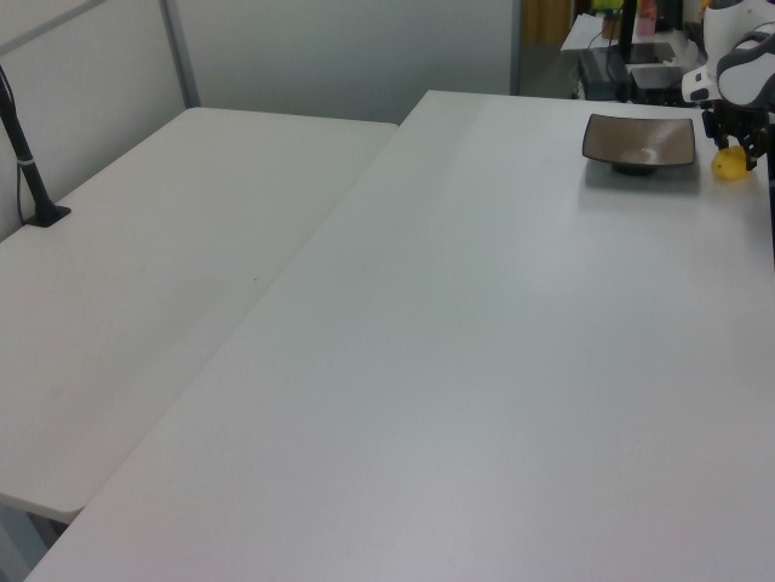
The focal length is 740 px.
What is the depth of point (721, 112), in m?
1.355
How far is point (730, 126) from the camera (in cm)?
139.7
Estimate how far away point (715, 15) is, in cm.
122.1
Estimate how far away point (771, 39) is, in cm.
109.5
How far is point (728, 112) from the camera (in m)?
1.344
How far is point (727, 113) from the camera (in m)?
1.347
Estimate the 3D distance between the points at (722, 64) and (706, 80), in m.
0.140
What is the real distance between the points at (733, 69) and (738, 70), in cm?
0.9
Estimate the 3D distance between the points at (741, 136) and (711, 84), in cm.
13.9
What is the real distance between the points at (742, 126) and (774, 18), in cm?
23.3
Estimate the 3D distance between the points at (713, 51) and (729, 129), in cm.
19.5
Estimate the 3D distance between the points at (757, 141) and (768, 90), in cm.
23.1
